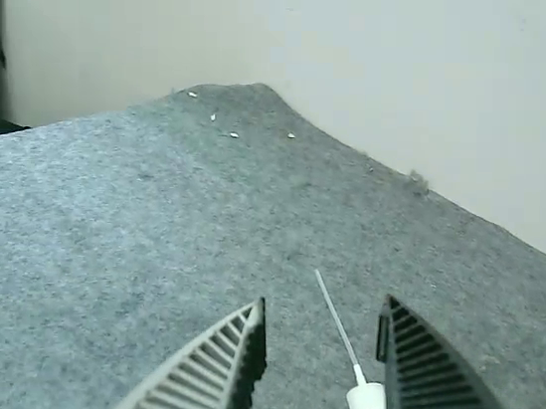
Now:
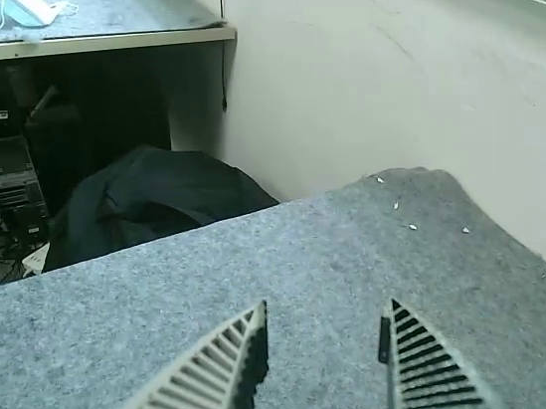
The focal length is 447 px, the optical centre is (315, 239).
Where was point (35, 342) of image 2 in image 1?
out of view
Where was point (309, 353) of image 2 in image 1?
[115, 265]
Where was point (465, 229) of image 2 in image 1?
[291, 134]
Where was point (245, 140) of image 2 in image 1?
[35, 99]
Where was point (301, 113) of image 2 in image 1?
[97, 50]
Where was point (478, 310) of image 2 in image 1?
[313, 203]
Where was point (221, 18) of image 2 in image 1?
out of view
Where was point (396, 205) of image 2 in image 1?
[213, 117]
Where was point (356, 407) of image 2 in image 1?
[182, 311]
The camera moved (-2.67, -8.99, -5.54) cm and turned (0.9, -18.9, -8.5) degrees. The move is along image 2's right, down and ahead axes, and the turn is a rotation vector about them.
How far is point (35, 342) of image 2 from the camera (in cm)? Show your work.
In image 1: out of view, so can't triangulate
Estimated depth ≈ 36.5 cm
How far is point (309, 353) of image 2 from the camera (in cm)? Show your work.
In image 1: (115, 265)
Lens distortion: small
With the camera's turn undone = (115, 265) rotated by (-0.9, 18.9, 8.5) degrees = (272, 253)
Parallax in y = 253 - 353 = -100 px
Pixels from centre = 253 - 239 = 14 px
Depth = (focal length * move down - pixels from centre * move ahead) / parallax = (447 * (-8.99) - 14 * (-5.54)) / (-100) = (-4018.53 - (-77.56)) / (-100) = -3940.97 / (-100) = 39.4 cm
